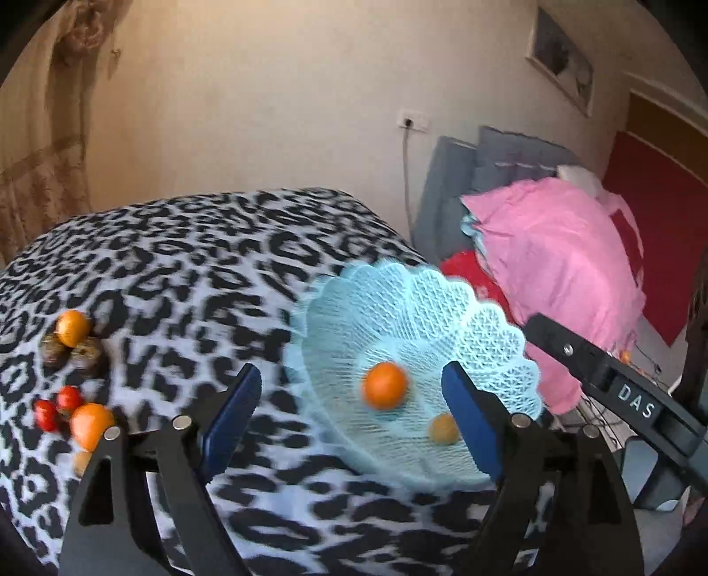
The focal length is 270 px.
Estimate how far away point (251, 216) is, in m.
0.410
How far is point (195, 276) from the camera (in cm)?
27.6
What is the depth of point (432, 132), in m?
1.161
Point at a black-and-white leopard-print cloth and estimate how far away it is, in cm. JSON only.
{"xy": [190, 286], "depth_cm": 26.3}
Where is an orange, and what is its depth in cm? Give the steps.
Location: (384, 387)
Edge pixels: (362, 385), (407, 385)
Apparent size = 407 − 362 = 45 px
True size ≈ 3.5 cm
Depth = focal length × true size ÷ apparent size = 270 × 3.5 ÷ 45 = 21.0 cm
